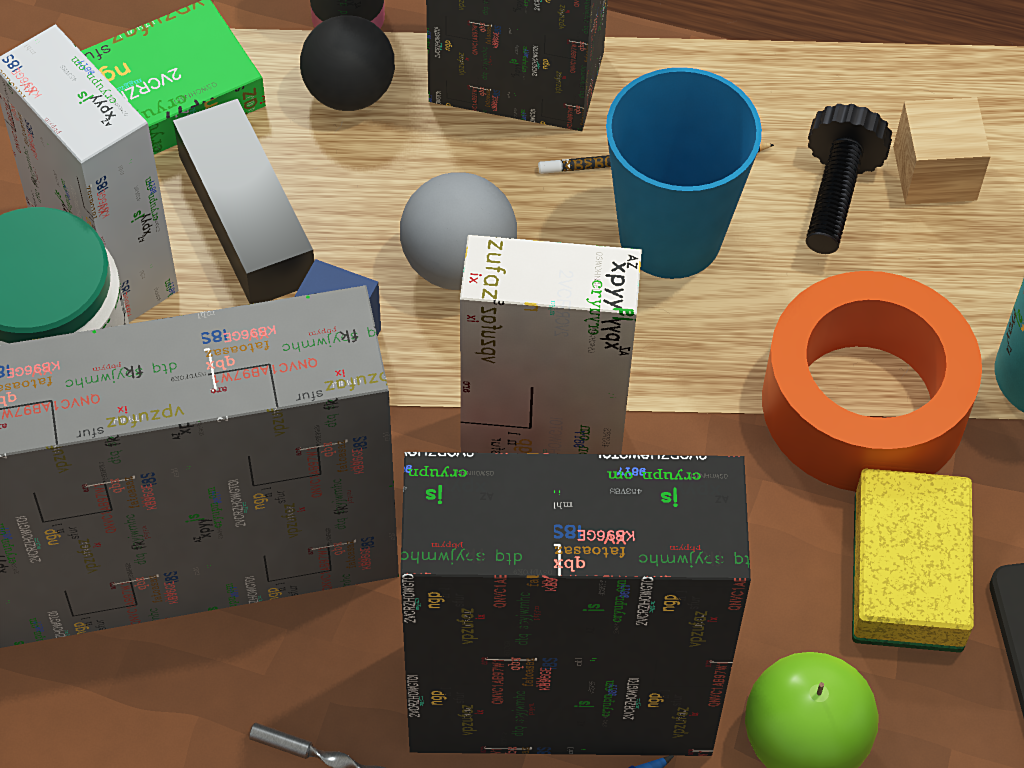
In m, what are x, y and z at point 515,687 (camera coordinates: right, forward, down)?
(0.002, 1.155, 0.147)

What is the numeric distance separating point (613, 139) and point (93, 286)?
0.295 m

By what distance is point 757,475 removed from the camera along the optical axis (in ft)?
4.308

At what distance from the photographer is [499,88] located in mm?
1418

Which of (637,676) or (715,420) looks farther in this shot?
(715,420)

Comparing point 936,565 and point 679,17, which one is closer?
point 936,565

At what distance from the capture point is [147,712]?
4.047ft

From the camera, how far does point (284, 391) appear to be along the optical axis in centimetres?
111.3

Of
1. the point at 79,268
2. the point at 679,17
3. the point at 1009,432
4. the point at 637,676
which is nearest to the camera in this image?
the point at 637,676

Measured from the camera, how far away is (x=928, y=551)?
1.256 m

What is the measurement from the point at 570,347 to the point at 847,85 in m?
0.355

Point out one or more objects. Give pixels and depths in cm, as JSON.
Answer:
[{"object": "box", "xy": [571, 601], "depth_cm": 107.5}, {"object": "ball", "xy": [450, 222], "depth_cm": 132.1}]

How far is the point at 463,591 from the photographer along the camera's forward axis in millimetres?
1068

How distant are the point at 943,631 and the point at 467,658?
0.882 feet

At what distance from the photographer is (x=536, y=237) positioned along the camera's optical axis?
1.394 m

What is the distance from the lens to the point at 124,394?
1.111 m

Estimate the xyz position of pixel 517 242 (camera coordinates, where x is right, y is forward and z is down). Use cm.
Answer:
(0.3, 118.5, -7.0)

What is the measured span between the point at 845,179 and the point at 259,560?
41.3 cm
